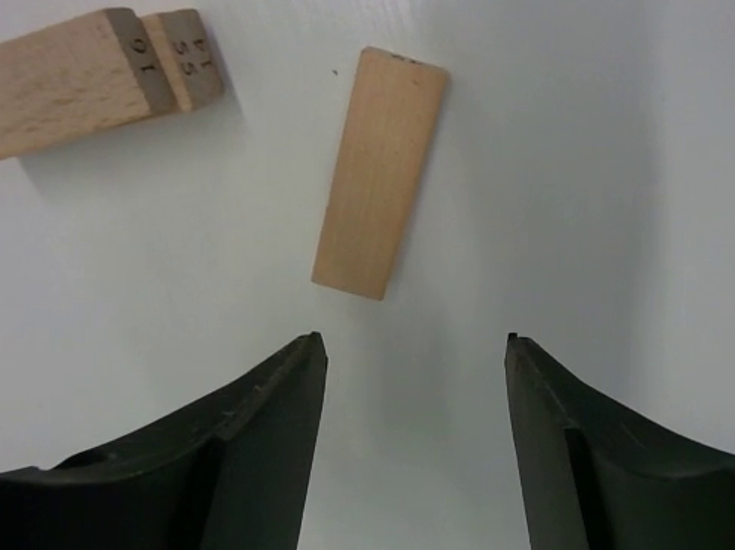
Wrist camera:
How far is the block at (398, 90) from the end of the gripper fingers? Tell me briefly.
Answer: Measured from the fingertips, the block at (398, 90) is 0.075m away.
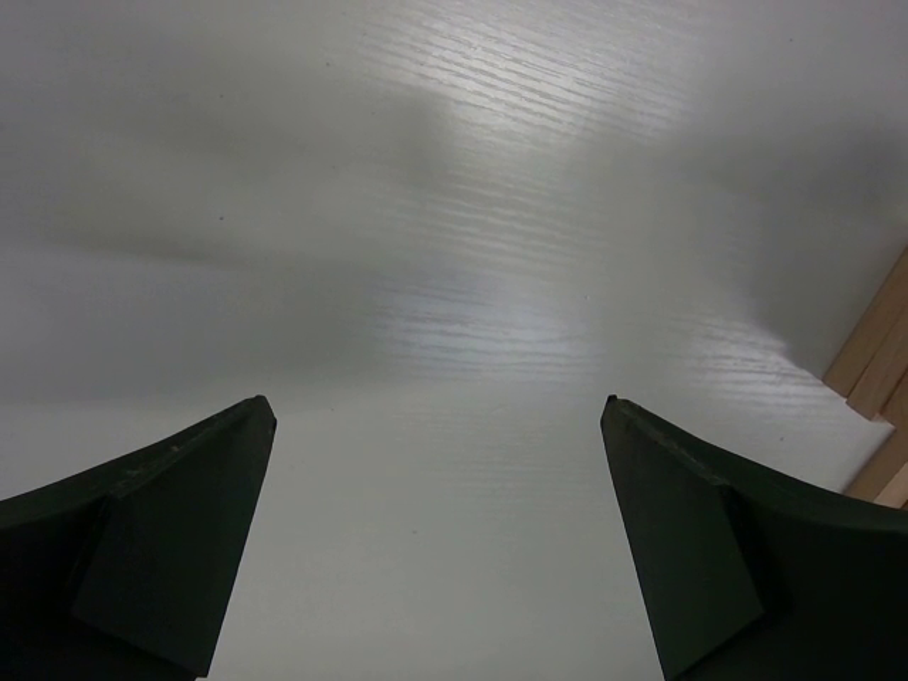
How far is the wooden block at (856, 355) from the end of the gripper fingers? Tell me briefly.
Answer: Measured from the fingertips, the wooden block at (856, 355) is 0.212m away.
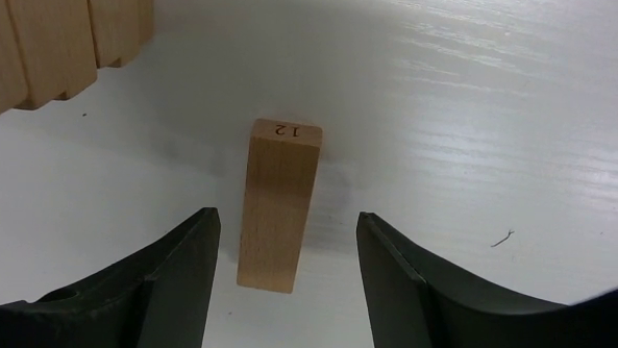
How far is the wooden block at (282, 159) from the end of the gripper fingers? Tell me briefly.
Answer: Measured from the fingertips, the wooden block at (282, 159) is 0.025m away.
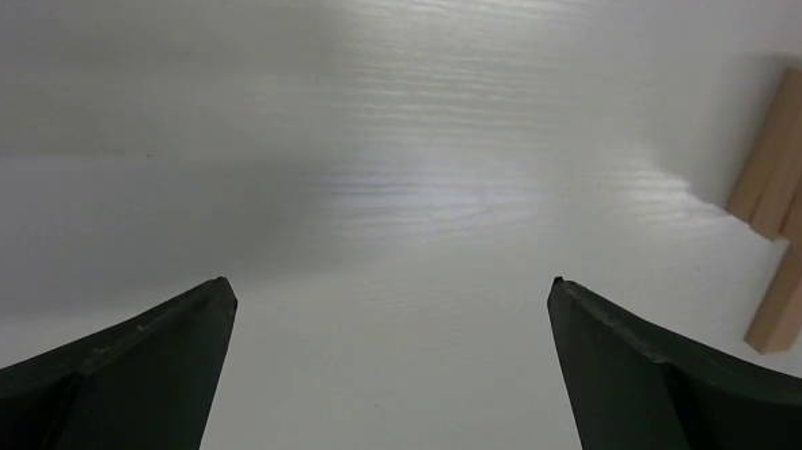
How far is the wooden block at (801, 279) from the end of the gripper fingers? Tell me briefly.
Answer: Measured from the fingertips, the wooden block at (801, 279) is 0.288m away.
